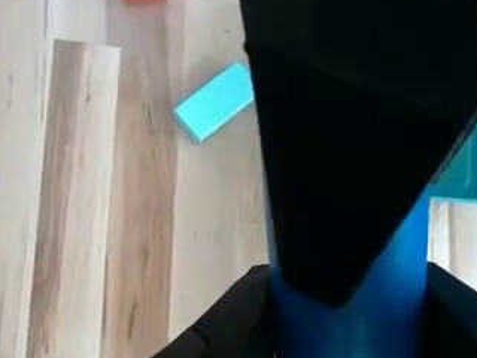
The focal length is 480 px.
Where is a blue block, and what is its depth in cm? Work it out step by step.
Pixel: (222, 97)
Opposite edges: (205, 85), (230, 118)
Size in the image = √((230 − 205)² + (118 − 85)²) = 41 px
Actual size ≈ 3.0 cm
Distance from the camera = focal length × actual size / size in the image = 480 × 3.0 / 41 = 35.1 cm
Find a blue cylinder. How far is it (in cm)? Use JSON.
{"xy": [349, 345], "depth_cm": 8.2}
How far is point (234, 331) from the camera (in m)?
0.073
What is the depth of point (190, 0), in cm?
36.9
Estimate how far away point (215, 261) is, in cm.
35.0
